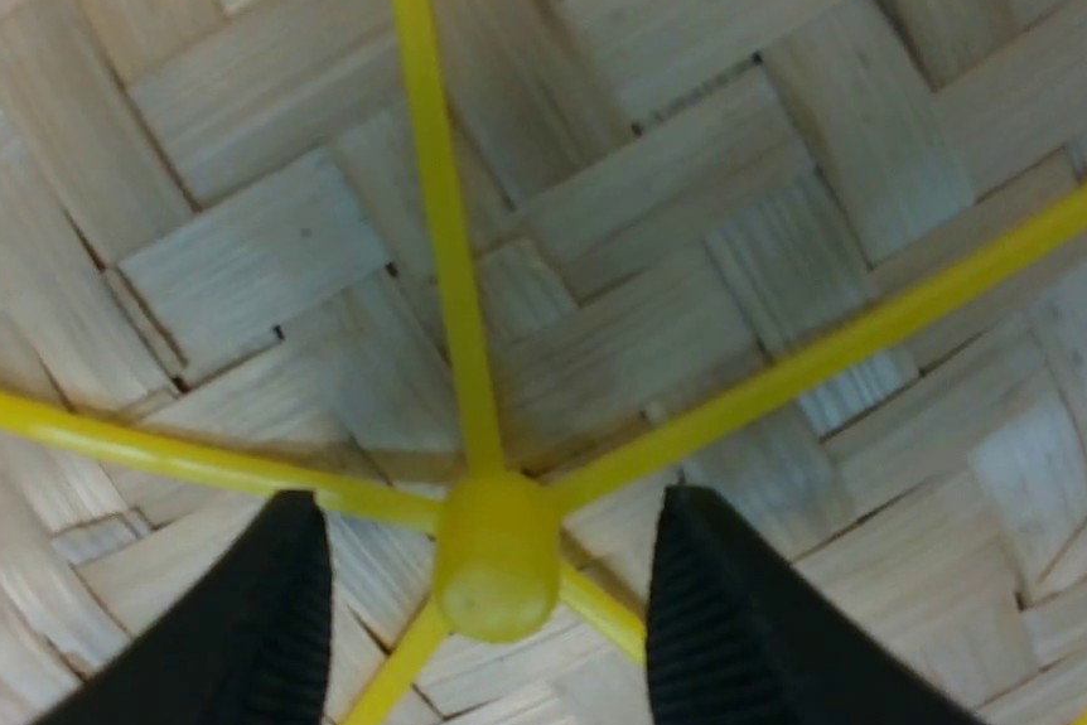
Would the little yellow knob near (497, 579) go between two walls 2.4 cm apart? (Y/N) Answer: Y.
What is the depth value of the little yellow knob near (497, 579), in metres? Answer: Around 0.12 m.
